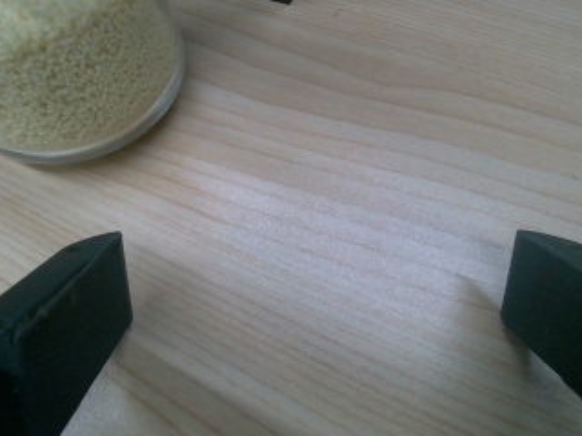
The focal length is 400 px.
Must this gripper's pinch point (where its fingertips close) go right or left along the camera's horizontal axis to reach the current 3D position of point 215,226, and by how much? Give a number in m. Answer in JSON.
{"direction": "left", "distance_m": 0.030}

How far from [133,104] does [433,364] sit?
0.409 feet

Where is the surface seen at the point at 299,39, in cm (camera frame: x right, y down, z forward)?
(0.3, -7.8, 17.1)

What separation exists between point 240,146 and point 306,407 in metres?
0.091

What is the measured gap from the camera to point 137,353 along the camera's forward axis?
117 mm

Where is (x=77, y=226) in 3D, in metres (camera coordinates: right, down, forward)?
(-0.074, 0.003, 0.134)

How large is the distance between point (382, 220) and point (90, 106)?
0.333ft

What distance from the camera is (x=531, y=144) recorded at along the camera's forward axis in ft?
0.482

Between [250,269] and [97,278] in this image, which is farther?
[250,269]

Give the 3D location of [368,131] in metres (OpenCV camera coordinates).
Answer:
(0.029, -0.032, 0.150)

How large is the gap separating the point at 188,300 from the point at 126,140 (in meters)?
0.060

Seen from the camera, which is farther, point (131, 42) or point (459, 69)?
point (459, 69)

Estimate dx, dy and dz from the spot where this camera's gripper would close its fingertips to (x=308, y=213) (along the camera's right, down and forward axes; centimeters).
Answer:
(0.1, -0.8, 2.3)

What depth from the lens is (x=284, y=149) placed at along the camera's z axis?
14.7 cm

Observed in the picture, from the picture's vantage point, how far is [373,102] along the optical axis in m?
0.156

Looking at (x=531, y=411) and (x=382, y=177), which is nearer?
(x=531, y=411)

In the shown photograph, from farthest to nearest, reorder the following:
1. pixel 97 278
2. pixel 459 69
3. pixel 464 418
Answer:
pixel 459 69
pixel 464 418
pixel 97 278

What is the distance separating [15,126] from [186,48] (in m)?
0.080

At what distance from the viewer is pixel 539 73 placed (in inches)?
6.39

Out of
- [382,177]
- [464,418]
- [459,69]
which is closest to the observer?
[464,418]

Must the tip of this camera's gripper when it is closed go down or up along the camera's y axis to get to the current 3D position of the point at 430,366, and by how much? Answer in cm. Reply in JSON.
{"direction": "down", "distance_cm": 3.6}

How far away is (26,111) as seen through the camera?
11.5cm

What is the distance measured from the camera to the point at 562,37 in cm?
17.2

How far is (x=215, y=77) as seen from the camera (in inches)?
6.39

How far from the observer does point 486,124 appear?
15.1cm

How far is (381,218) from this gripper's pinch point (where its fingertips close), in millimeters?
34

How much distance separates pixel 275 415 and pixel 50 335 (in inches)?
2.73
